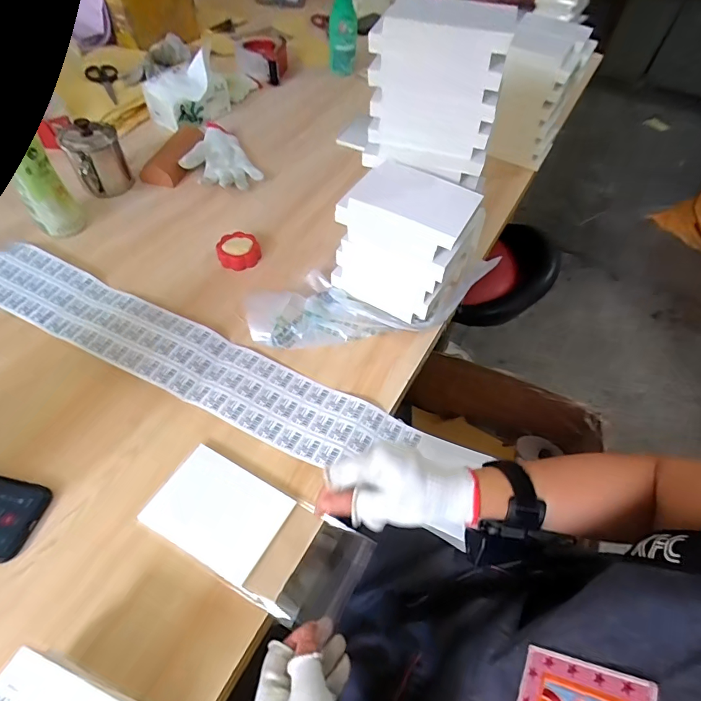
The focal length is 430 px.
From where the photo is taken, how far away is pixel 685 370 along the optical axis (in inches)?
64.71

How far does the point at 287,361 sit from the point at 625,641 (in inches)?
17.90

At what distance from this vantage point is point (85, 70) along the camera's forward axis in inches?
40.03

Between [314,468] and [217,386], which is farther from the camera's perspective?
[217,386]

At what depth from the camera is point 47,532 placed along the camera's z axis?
0.453 metres

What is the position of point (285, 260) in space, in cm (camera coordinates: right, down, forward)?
(-10.1, -14.2, 69.2)

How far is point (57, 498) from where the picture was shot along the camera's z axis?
475 millimetres

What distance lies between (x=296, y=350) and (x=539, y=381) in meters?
1.312

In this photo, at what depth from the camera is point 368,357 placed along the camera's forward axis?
0.602 m

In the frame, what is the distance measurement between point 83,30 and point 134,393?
1084 mm

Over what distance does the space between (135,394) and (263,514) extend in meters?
0.230

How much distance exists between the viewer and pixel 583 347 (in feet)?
5.491

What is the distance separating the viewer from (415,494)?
37.3 centimetres

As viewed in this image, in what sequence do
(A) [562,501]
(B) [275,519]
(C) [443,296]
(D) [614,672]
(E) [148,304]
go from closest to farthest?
(D) [614,672]
(A) [562,501]
(B) [275,519]
(E) [148,304]
(C) [443,296]

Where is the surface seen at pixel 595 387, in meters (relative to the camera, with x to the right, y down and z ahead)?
(0.928, 0.141, 1.597)

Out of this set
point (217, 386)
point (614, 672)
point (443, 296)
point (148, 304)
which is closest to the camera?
point (614, 672)

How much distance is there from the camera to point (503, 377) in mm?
1014

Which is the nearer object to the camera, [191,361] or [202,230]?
[191,361]

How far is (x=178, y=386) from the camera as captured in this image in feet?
1.832

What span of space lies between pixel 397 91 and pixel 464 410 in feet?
2.723

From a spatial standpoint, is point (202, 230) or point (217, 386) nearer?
point (217, 386)

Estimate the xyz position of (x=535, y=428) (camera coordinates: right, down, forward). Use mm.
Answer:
(463, 195, 1058)

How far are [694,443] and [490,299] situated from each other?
111.1cm
